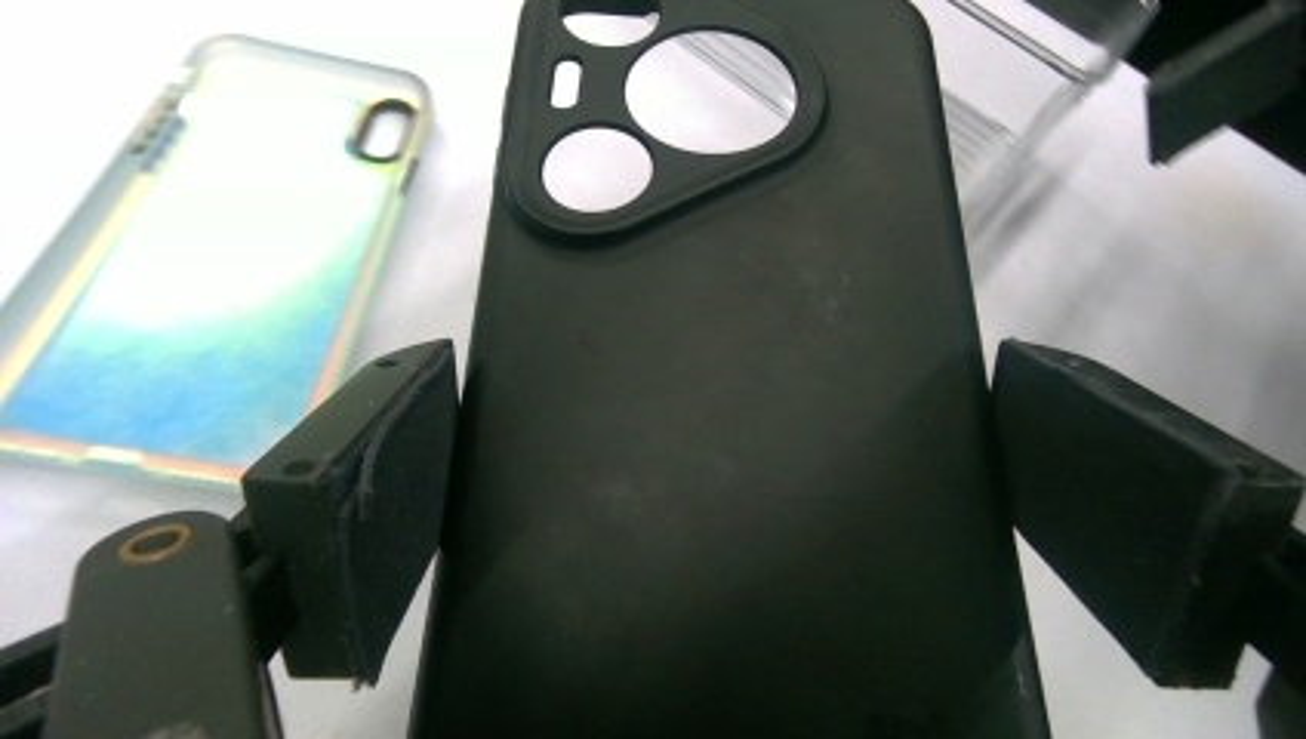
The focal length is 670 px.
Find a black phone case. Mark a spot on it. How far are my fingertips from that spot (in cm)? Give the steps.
Where the fingertips would meet: pixel (713, 407), depth ≈ 11.2 cm
Black phone case: pixel (728, 561), depth ≈ 7.5 cm
Ahead = object depth - fingertip depth = 7.5 - 11.2 = -3.7 cm
Right of the fingertips ≈ -0.2 cm
Down from the fingertips ≈ 1.5 cm
Total distance = √(ahead² + right² + down²) = √((-3.7)² + (-0.2)² + 1.5²) = 4.0 cm
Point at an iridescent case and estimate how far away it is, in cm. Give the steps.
Pixel: (183, 309)
Edge pixels: (72, 217), (358, 314)
Size in the image = √((358 - 72)² + (314 - 217)²) = 302 px
Actual size ≈ 7.9 cm
Depth = focal length · actual size / size in the image = 670 · 7.9 / 302 = 17.5 cm
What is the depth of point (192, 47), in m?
0.218
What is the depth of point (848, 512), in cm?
7.8
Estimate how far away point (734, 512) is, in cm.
7.8
